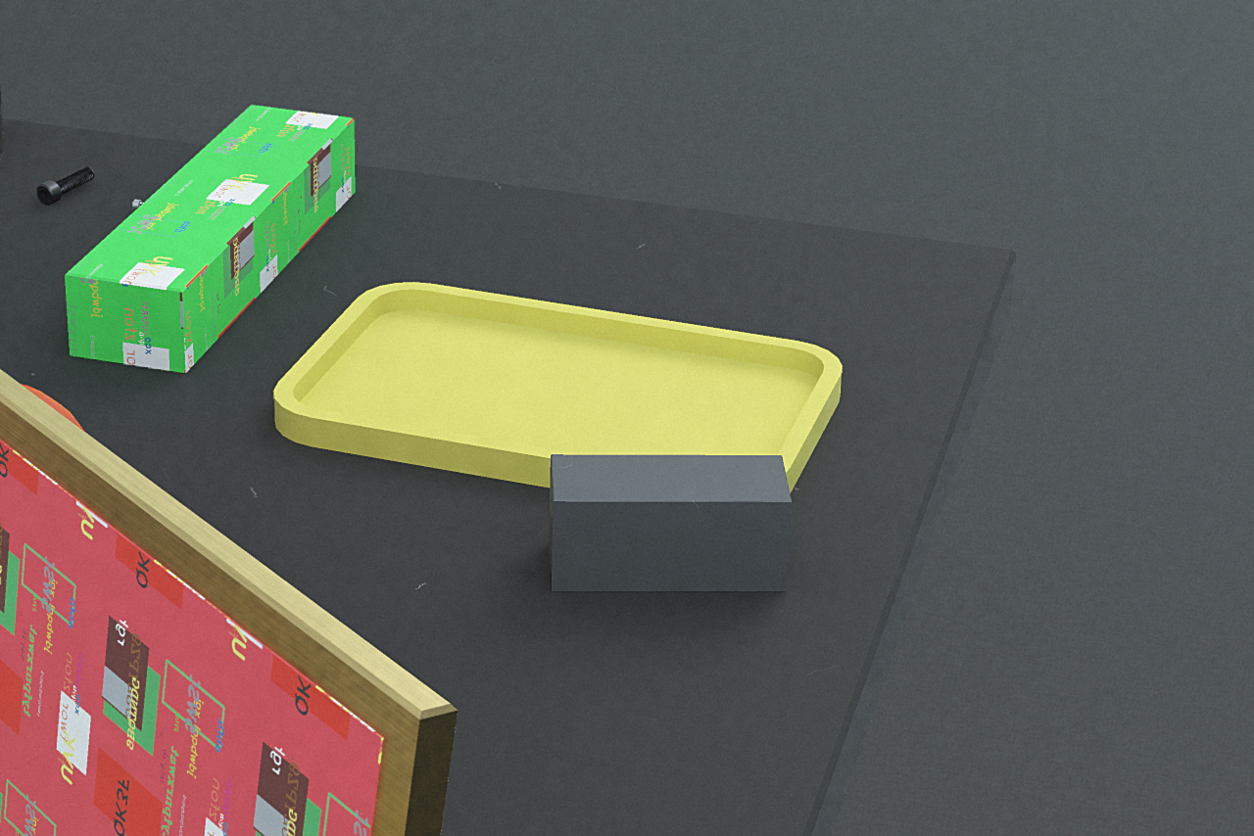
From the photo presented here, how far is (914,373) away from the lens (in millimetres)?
1083

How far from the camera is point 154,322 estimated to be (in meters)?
1.056

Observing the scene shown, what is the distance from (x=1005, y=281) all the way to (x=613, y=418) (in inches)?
8.31

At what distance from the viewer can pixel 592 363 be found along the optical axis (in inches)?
42.31

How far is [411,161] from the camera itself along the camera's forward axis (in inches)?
145.09

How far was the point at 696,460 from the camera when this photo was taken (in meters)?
0.943

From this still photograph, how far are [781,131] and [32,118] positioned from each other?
984 millimetres

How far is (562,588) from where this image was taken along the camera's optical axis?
931 millimetres

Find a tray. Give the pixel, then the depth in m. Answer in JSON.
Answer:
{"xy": [547, 386], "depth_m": 1.057}

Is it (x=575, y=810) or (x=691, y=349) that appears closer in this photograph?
(x=575, y=810)

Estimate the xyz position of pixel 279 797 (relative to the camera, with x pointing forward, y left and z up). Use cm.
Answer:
(52.0, 6.3, -6.9)

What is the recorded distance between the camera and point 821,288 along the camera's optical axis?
45.22 inches

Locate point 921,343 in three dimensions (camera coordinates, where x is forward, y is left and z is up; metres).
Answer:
(1.106, -0.113, 0.029)

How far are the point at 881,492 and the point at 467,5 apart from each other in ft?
10.846

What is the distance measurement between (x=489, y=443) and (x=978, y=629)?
1.754 metres

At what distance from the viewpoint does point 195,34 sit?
4080 millimetres

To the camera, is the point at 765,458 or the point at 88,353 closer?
the point at 765,458

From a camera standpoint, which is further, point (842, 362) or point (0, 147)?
point (0, 147)

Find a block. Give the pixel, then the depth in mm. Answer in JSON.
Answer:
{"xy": [668, 523], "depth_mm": 922}
